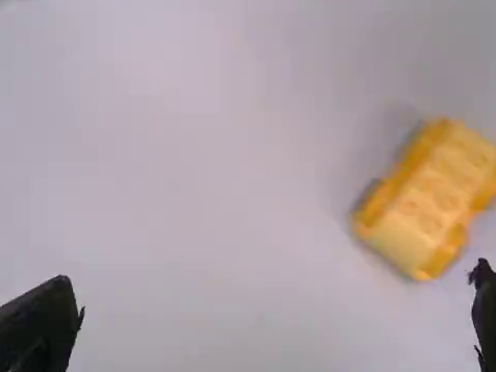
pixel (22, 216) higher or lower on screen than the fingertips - higher
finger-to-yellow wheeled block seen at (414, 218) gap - 148 millimeters
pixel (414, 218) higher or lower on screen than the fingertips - higher
